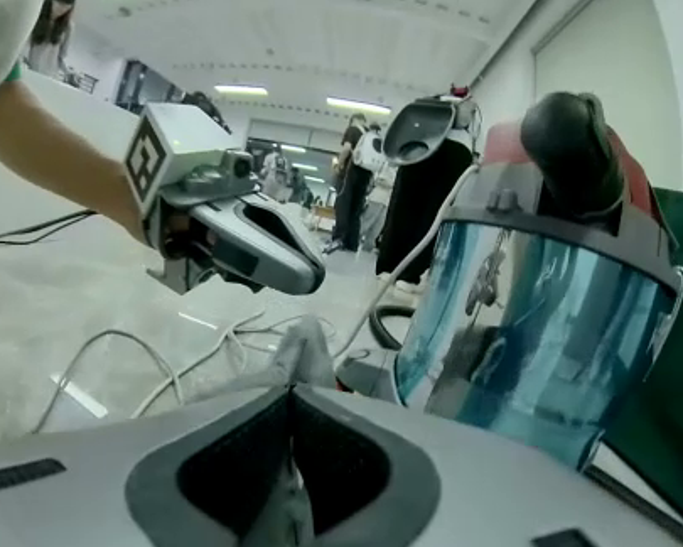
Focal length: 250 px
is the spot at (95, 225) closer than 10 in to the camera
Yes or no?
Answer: No.
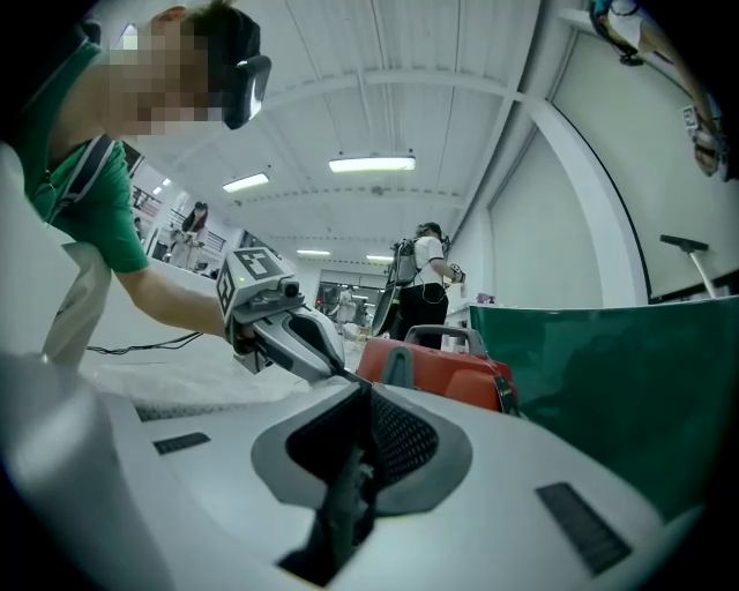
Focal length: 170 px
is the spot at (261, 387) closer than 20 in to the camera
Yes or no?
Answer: No.
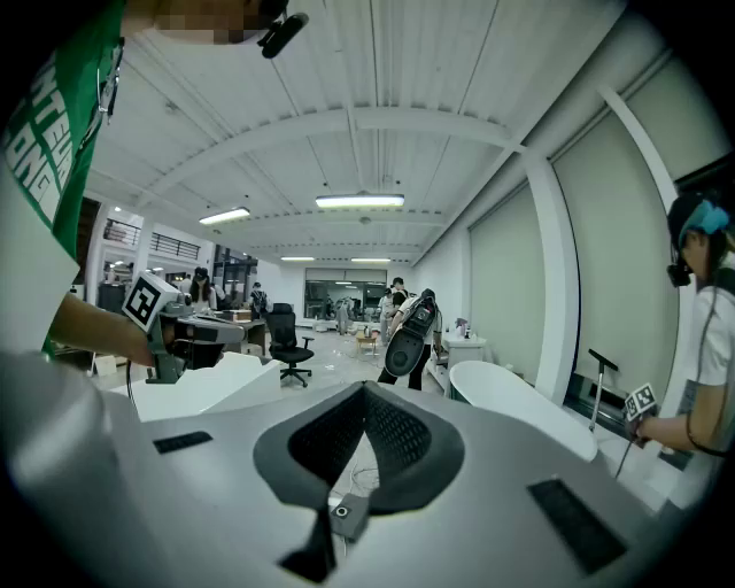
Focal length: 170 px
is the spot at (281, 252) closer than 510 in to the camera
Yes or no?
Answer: Yes.
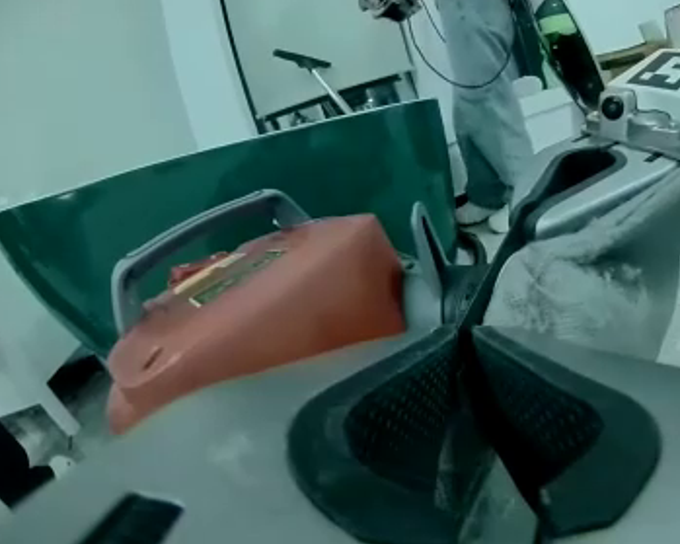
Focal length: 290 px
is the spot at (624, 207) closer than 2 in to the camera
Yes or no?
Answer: No.
